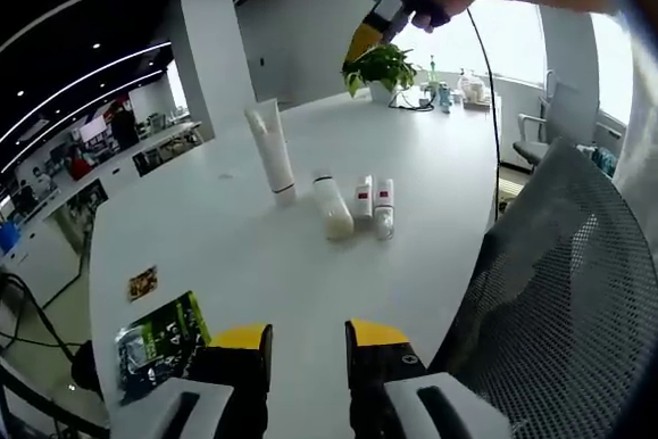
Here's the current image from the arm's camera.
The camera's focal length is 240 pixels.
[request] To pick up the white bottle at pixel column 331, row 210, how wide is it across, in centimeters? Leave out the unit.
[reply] 3.9
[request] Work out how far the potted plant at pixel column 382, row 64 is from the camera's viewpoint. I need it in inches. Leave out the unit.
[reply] 37.0
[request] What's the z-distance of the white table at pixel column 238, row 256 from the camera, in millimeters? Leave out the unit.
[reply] 342
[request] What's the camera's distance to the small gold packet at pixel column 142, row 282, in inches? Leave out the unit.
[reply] 12.8
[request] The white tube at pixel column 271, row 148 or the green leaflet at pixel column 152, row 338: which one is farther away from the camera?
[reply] white tube
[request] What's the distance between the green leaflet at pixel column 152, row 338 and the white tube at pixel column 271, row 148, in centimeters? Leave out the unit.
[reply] 33.2
